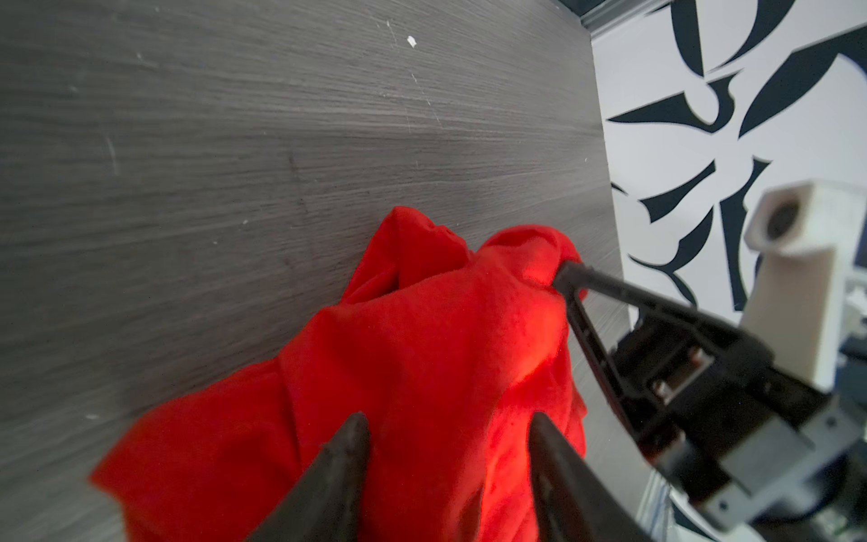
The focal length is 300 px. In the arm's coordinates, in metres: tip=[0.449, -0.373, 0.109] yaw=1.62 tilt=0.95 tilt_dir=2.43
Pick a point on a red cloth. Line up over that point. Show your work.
Red cloth: pixel (218, 450)
Where the gripper would land: (318, 387)
Error right in the image ≈ -0.047 m
Error up in the image ≈ -0.007 m
Image right, in the arm's axes = (cos(yaw), sin(yaw)) = (cos(1.62), sin(1.62)) = (-0.049, 0.999)
Image up, in the arm's axes = (-sin(yaw), cos(yaw)) = (-0.999, -0.049)
Move = error right × image right + error up × image up = -0.047 × (-0.049, 0.999) + (-0.007) × (-0.999, -0.049) = (0.009, -0.047) m
New position = tip + move = (0.449, -0.373) + (0.009, -0.047) = (0.458, -0.420) m
Length of the move = √(0.009² + (-0.047)²) = 0.048 m
Lined up to begin with (within 0.02 m)? 0.048 ≥ 0.02, so no
